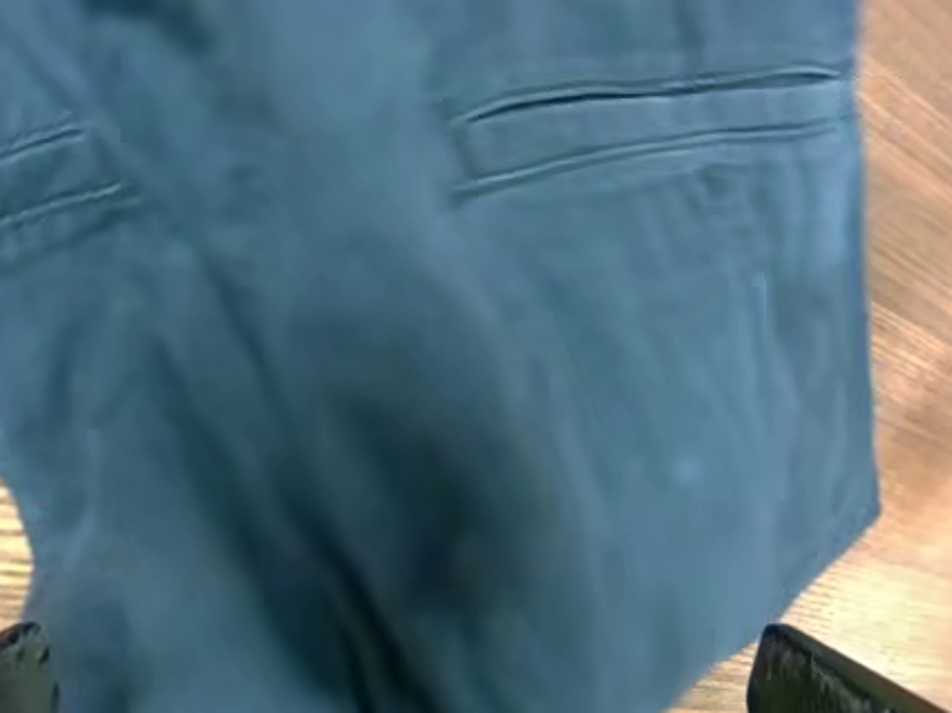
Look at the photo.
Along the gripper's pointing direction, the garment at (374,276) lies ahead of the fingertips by 0.112 m.
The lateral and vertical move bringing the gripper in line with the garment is 0.008 m left and 0.019 m up.
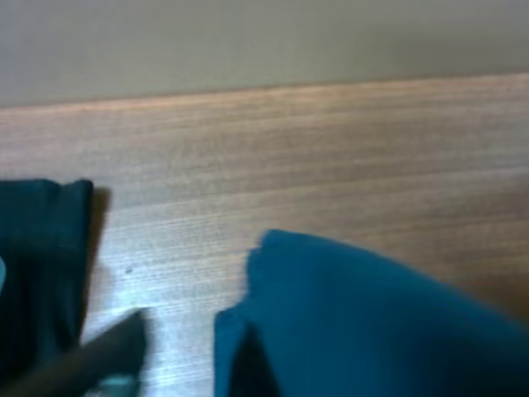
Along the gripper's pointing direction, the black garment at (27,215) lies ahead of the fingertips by 0.149 m.
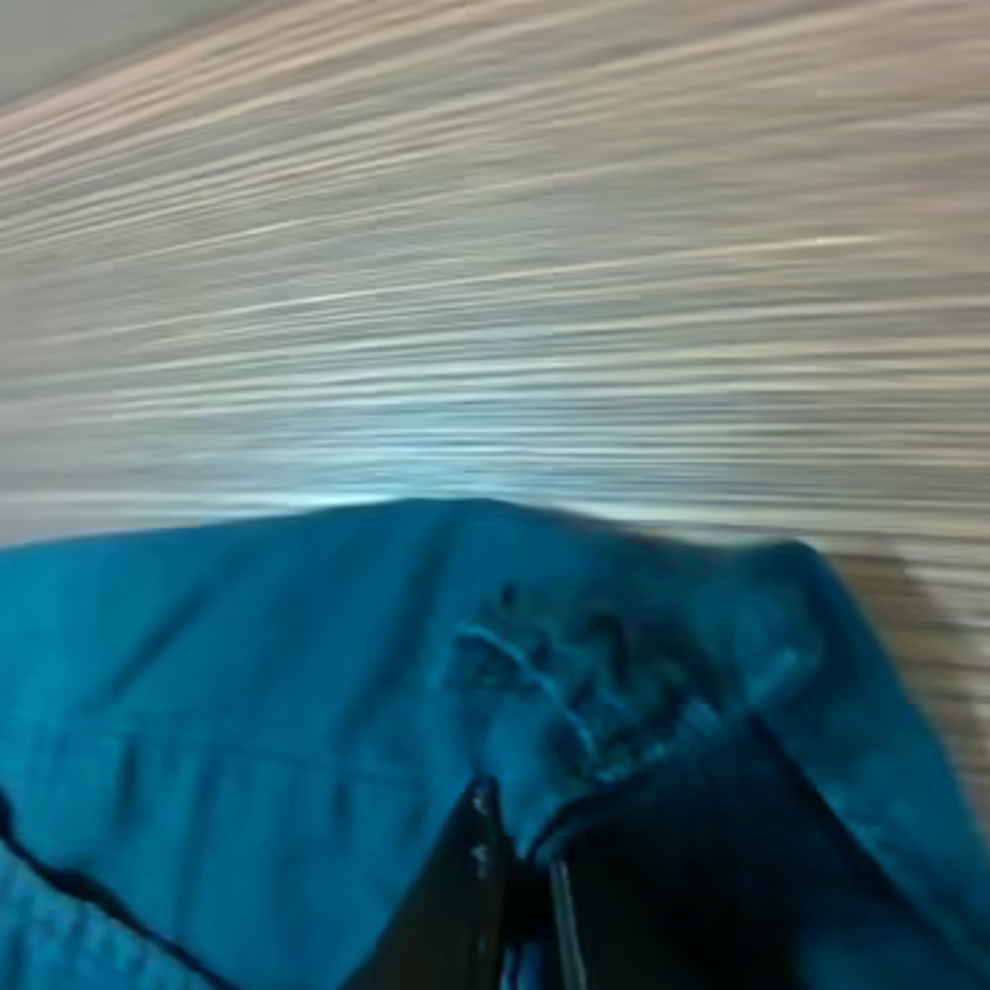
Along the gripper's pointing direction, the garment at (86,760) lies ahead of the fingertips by 0.043 m.
